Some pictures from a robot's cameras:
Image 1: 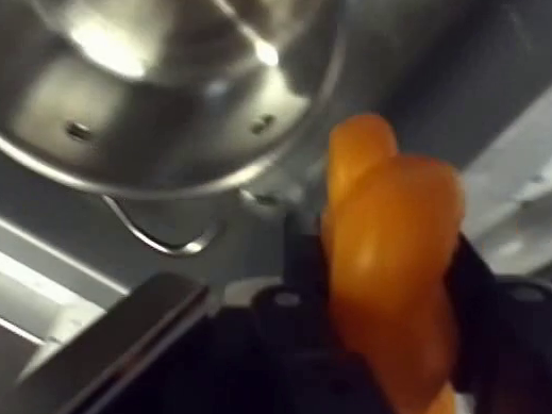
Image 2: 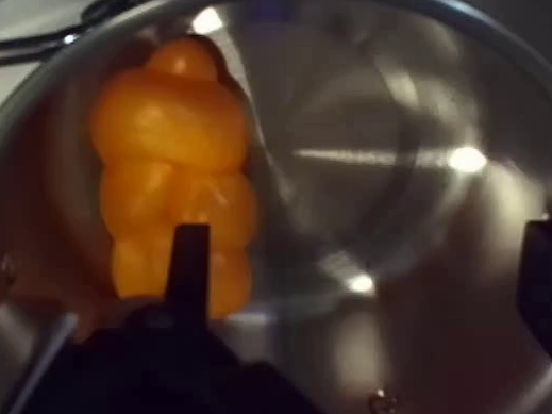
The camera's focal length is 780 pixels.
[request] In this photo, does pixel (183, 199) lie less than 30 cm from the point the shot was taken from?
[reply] Yes.
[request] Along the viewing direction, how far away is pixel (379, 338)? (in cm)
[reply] 19.8
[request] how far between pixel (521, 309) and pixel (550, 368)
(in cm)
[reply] 1.5
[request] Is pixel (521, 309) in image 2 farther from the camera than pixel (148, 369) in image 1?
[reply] Yes.
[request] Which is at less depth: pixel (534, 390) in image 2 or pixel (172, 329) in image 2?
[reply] pixel (172, 329) in image 2
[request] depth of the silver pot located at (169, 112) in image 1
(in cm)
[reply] 23.1
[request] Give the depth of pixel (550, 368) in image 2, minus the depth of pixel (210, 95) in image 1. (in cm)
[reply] -5.7
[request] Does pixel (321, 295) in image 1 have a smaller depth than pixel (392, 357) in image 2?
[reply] Yes.
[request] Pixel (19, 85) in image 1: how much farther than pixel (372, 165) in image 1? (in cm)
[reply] 6.8
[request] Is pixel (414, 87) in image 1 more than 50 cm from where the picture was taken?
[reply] No.
